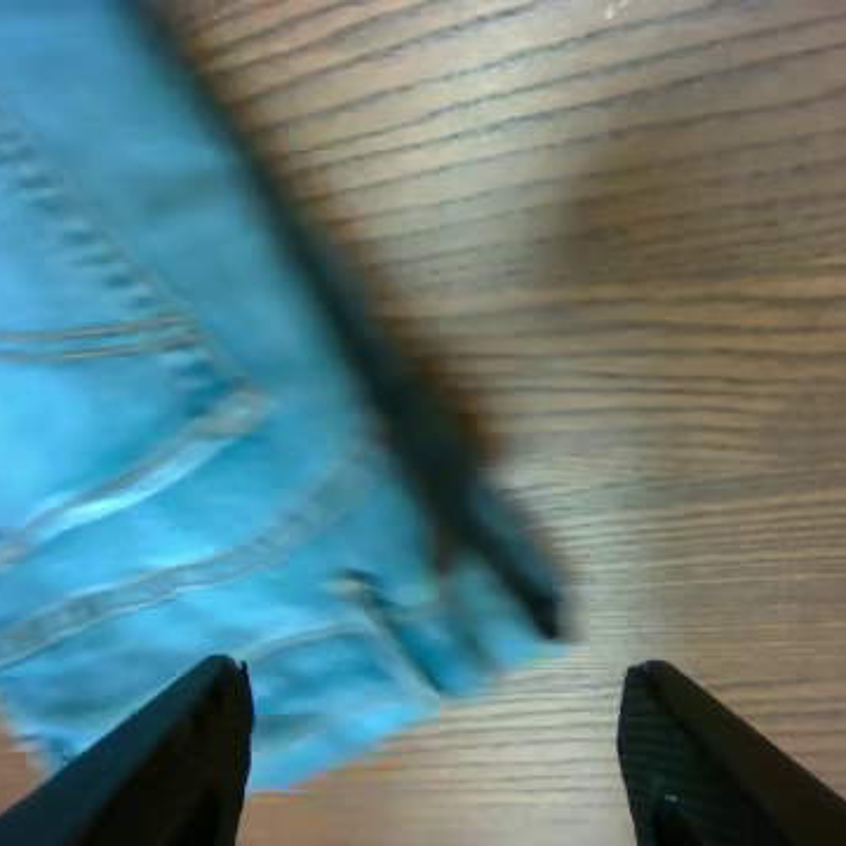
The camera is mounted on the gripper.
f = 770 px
Please estimate how far the denim at (128,478) lies ahead of the gripper tips along its pointing axis. Give it in metres. Format: JSON
Answer: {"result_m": 0.153}
Tell me the sideways offset of the denim at (128,478) relative to the end effector. Give it in metres. Format: JSON Use signs: + is left.
Answer: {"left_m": 0.104}
